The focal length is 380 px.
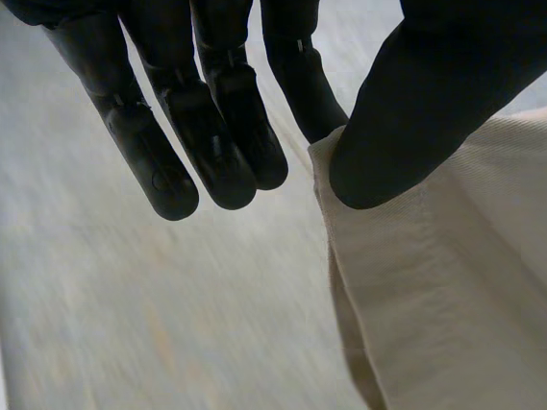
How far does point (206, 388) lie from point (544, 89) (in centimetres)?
79.1

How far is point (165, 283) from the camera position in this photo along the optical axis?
1.877ft

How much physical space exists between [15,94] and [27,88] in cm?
2.5

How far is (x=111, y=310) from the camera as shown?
1.849ft

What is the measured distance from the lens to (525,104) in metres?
0.700

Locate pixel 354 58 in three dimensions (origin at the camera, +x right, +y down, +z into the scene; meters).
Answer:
(0.165, -0.301, 0.775)

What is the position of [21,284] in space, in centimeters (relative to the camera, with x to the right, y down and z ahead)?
(-40.5, 12.8, 60.1)

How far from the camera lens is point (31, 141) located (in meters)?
0.728

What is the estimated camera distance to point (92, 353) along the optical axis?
539 millimetres

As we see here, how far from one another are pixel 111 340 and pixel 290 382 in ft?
0.874

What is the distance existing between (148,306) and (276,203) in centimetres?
25.1

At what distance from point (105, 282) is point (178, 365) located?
7.02 inches

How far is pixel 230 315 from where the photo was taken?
54.1 centimetres

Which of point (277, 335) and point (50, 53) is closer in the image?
point (277, 335)

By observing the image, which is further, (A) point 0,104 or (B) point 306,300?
(A) point 0,104

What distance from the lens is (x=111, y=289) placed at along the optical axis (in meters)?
0.580

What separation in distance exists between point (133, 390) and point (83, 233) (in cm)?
27.2

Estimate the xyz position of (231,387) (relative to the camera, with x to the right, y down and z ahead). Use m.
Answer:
(-0.057, 0.246, 0.501)

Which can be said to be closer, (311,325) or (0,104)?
(311,325)

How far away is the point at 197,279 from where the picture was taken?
22.42 inches

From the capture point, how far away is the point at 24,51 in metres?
0.843
